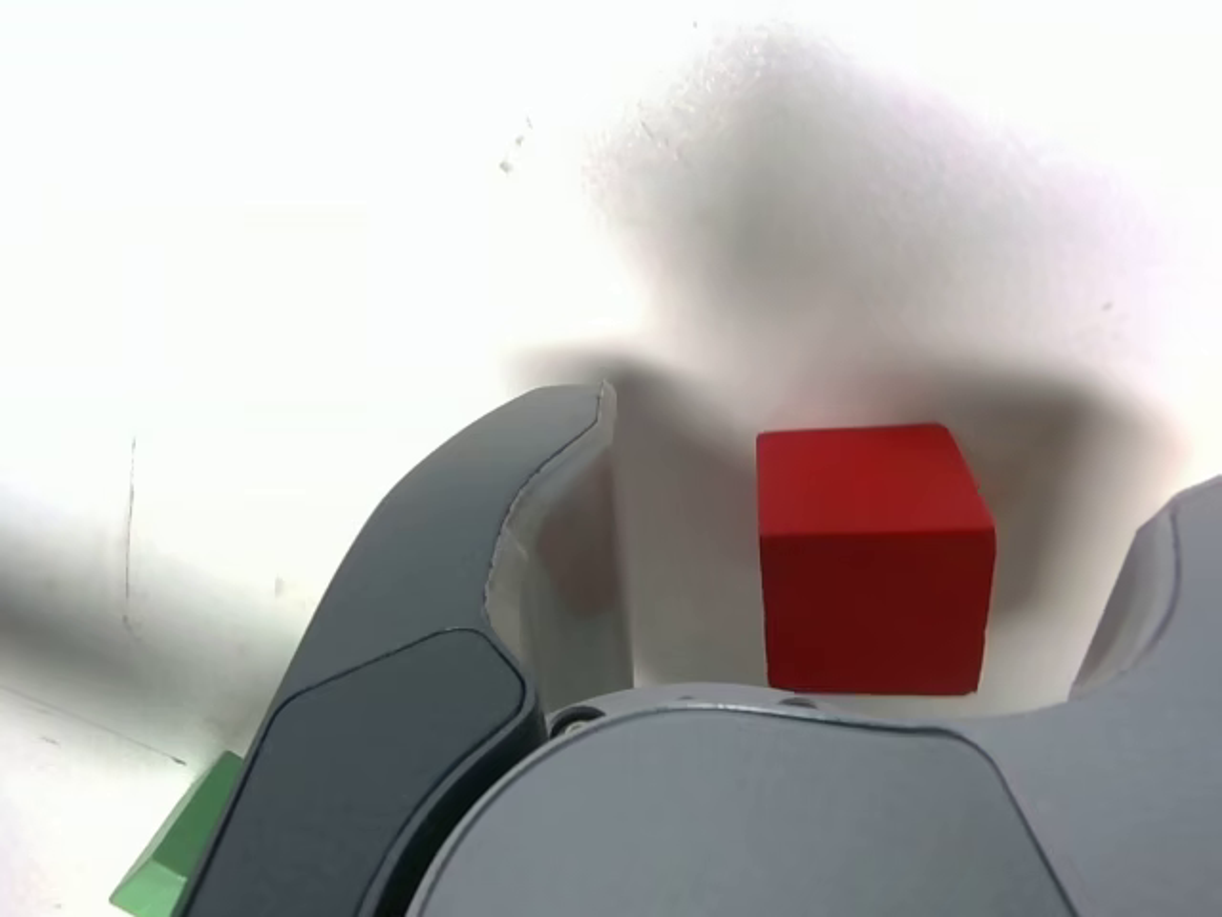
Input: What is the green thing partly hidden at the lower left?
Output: It looks like a green block, mostly hidden behind the gripper's finger.
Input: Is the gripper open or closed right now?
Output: It's open
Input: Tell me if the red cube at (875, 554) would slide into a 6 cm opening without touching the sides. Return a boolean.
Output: true
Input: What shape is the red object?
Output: The red object is shaped like a cube.
